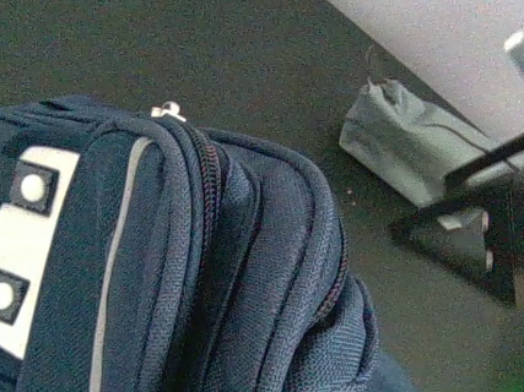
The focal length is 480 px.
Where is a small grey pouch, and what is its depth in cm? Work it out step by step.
Position in the image: (415, 136)
Endpoints: (386, 181), (436, 105)
Size in pixels = sqrt((436 - 386)^2 + (181 - 105)^2) = 91 px
Actual size ≈ 9.0 cm
Distance from the camera = focal length * actual size / size in pixels = 480 * 9.0 / 91 = 47.5 cm
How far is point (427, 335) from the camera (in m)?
0.470
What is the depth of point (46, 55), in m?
0.463
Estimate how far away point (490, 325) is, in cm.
49.7
